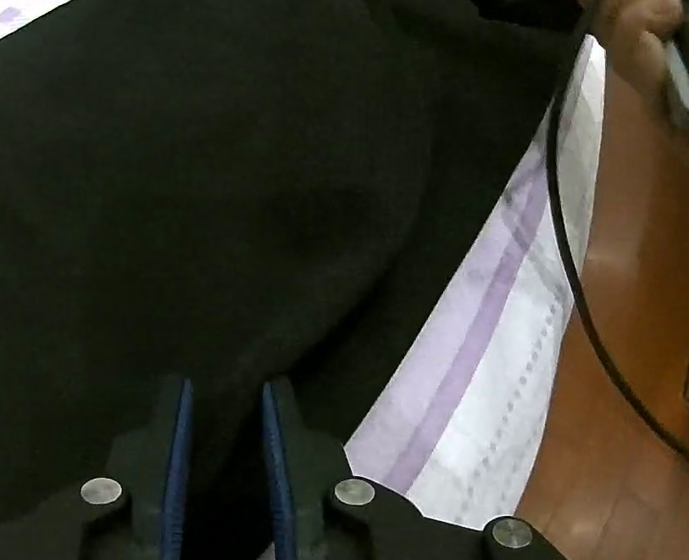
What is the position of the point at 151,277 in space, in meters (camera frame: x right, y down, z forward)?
(-0.053, 0.000, 0.138)

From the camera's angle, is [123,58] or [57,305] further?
[123,58]

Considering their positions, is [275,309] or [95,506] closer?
[95,506]

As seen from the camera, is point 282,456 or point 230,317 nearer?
point 282,456

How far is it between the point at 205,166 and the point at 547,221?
0.462 feet

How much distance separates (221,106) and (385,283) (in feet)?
0.267

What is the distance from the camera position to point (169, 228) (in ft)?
0.476

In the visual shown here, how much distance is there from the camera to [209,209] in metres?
0.151

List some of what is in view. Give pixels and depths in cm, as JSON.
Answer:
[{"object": "black pants", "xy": [68, 190], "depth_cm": 14.1}]

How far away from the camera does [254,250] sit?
148 millimetres

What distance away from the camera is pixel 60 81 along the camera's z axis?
0.157 m

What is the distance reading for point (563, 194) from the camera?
22.0cm

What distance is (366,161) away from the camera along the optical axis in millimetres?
170

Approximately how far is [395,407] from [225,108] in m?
0.114

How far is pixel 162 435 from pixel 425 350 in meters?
0.103

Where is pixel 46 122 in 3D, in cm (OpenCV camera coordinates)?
(-9.8, -5.3, 14.8)

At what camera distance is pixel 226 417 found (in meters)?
0.124

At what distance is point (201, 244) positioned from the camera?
5.72 inches
